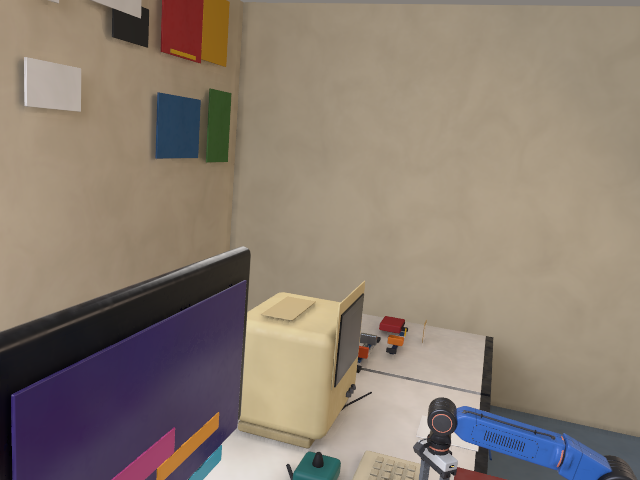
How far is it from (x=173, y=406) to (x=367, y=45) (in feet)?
11.658

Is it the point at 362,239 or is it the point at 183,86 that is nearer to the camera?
the point at 183,86

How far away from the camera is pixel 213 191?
4.448 metres

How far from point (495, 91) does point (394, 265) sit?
151.8 centimetres

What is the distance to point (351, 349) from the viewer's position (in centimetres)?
233.1

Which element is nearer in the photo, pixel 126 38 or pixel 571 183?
pixel 126 38

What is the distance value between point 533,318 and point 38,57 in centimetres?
364.4

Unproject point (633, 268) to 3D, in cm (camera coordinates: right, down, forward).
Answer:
(222.3, 20.2, 388.5)

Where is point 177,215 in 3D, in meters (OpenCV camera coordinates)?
(-1.038, -0.178, 3.989)

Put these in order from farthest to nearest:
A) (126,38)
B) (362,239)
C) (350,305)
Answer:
(362,239)
(126,38)
(350,305)

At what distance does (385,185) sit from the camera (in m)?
4.350

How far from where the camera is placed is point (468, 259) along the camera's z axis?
423.4 centimetres

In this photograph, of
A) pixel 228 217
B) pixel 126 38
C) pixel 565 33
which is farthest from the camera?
pixel 228 217

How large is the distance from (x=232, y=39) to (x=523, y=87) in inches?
89.52

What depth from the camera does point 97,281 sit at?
3.261m

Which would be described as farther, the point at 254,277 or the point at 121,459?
the point at 254,277

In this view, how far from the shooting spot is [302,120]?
176.56 inches

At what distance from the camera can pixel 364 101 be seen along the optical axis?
4.304 metres

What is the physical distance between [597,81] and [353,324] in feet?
8.954

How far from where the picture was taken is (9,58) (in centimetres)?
248.6

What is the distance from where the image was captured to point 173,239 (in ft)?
13.065

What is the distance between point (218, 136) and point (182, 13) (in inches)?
38.14

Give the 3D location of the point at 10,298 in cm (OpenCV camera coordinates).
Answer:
(-151.1, 28.6, 267.5)
